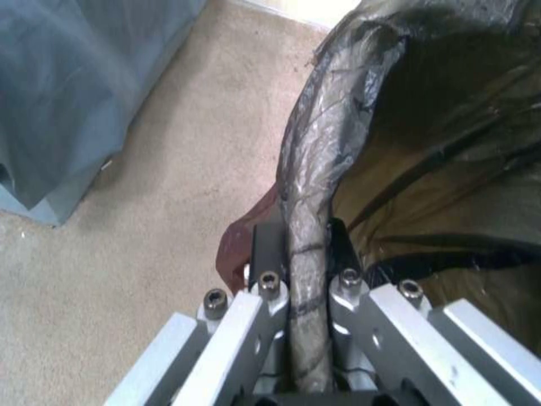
How far do you reckon the surface at <170, 207> is from the surface at <324, 244> in metres? Round it. 0.42
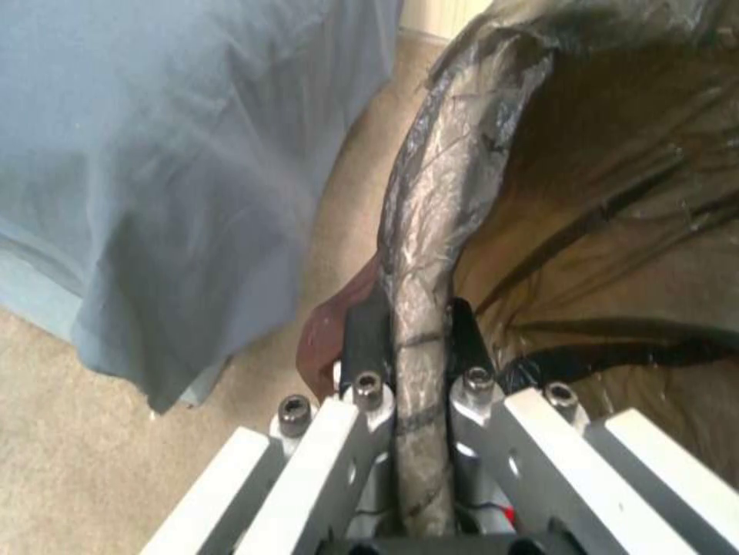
How far do you reckon the surface at <65, 132> is from the surface at <25, 388> in metres? Round it. 0.37
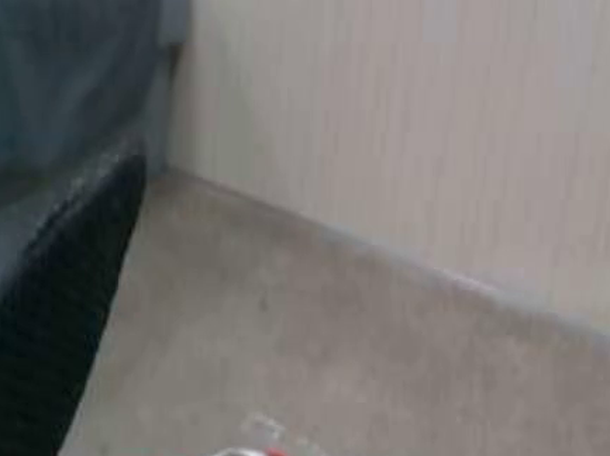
How far do you reckon the surface at <595, 242> is from the surface at <288, 45> in metres? Round it. 0.53
